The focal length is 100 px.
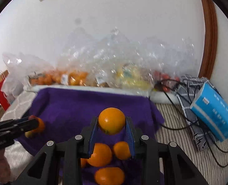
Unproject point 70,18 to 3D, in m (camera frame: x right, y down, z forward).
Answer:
(-0.182, -0.318, 0.284)

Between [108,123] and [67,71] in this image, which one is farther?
[67,71]

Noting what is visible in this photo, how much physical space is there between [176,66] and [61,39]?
0.498 meters

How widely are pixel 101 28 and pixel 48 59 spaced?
0.320 m

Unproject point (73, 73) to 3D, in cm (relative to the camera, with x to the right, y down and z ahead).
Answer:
(-15.7, -7.4, 34.6)

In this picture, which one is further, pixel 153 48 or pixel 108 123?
pixel 153 48

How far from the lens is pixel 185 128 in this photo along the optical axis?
16.8cm

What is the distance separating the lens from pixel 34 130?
15.7 cm

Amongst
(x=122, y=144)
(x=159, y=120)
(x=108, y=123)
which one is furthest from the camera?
(x=159, y=120)

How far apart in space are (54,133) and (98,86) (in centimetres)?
18.4

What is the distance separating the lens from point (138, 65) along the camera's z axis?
0.279 metres

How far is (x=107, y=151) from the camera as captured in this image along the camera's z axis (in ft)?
0.401

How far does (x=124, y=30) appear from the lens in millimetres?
309

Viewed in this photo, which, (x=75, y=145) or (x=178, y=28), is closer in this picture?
(x=75, y=145)

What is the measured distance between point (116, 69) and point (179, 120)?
0.237 metres

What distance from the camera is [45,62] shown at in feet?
1.105

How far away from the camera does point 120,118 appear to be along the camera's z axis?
4.21 inches

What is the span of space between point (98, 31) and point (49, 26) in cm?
25.9

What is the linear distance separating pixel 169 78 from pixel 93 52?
0.905 ft

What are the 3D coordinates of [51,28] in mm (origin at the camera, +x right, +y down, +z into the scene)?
(-293, -308, 306)

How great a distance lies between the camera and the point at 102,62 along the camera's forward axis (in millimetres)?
318

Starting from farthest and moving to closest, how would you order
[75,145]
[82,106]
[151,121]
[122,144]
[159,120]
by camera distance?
[82,106], [159,120], [151,121], [122,144], [75,145]

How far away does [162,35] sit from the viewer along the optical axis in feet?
0.980
